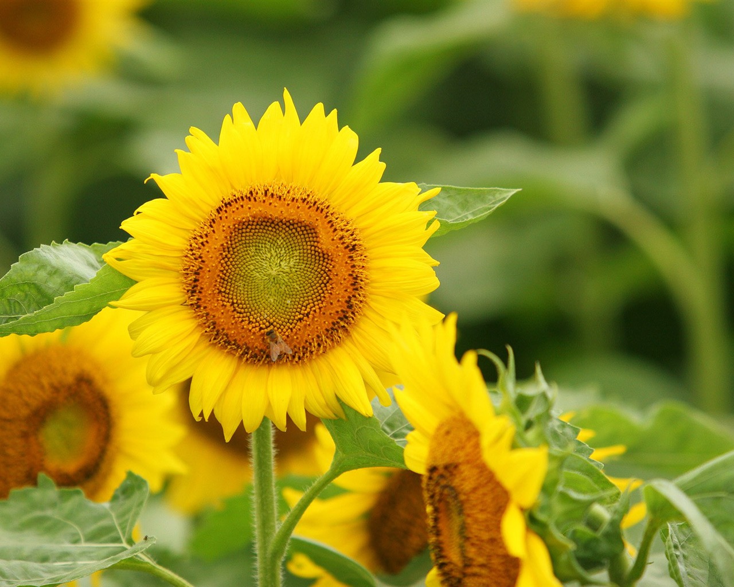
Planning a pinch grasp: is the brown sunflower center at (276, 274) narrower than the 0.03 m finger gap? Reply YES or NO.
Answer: NO
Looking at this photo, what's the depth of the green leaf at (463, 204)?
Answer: 0.632 m
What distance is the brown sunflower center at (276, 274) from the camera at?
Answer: 0.644 m
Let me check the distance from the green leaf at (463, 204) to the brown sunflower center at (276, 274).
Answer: 0.084 m
